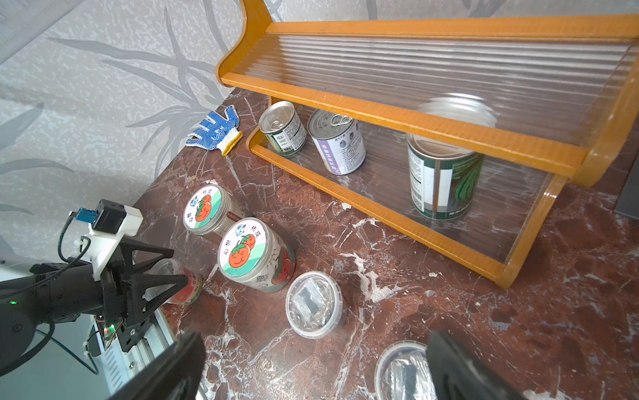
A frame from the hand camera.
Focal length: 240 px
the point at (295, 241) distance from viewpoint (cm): 39.7
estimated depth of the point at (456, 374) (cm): 7.6
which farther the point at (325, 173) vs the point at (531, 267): point at (325, 173)
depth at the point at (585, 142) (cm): 16.8
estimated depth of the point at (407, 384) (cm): 21.3
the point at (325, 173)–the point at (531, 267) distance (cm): 30.4
